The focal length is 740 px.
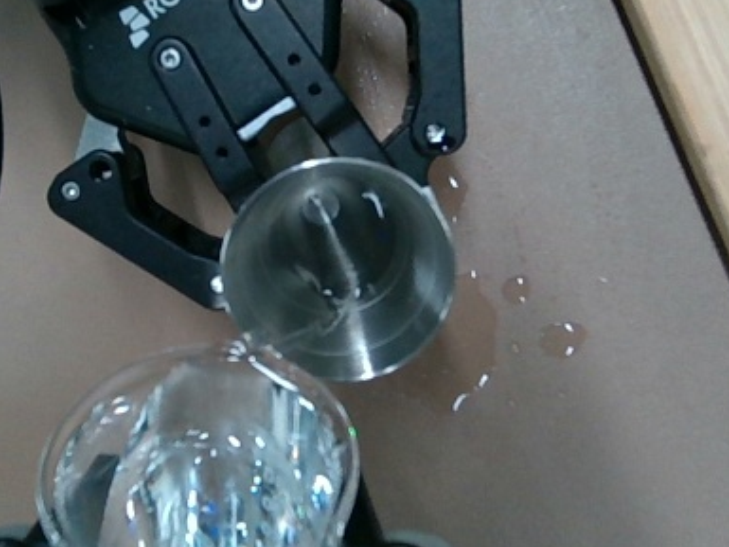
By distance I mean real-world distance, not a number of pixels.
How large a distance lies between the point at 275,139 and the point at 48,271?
16.6 cm

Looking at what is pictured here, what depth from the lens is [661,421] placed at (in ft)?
0.820

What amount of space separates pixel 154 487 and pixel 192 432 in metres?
0.014

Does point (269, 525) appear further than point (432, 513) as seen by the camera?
No

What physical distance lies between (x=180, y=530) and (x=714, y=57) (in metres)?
0.193

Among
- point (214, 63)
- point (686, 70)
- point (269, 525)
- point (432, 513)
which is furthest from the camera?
point (432, 513)

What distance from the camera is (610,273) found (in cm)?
24.8

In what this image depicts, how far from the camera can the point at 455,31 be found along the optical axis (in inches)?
6.23

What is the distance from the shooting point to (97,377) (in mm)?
290

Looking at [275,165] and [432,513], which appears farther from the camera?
[432,513]

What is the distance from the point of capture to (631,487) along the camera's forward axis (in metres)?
0.254

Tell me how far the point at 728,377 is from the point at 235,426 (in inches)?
6.69

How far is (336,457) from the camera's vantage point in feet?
0.479

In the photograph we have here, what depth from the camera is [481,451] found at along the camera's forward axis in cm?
26.2

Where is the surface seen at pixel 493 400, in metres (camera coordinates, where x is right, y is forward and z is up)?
(0.043, 0.259, -0.043)

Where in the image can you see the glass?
(197, 498)

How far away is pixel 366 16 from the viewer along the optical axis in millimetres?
254

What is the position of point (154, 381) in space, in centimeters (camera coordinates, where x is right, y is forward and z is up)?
(-4.6, 15.6, -2.3)
